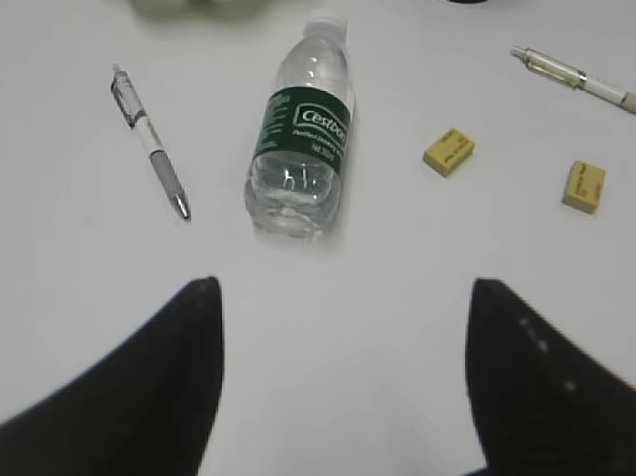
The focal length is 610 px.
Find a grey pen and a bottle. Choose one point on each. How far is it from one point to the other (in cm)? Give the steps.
Grey pen: pixel (124, 92), depth ≈ 45.3 cm
Bottle: pixel (293, 187), depth ≈ 36.1 cm
Offset across the image ≈ 14.6 cm
Depth offset = 45.3 − 36.1 = 9.2 cm
Straight-line distance = √(offset across the image² + depth offset²) = √(14.6² + 9.2²) = 17.3 cm
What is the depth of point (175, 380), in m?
0.090
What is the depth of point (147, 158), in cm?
42.3
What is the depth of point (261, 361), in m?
0.344
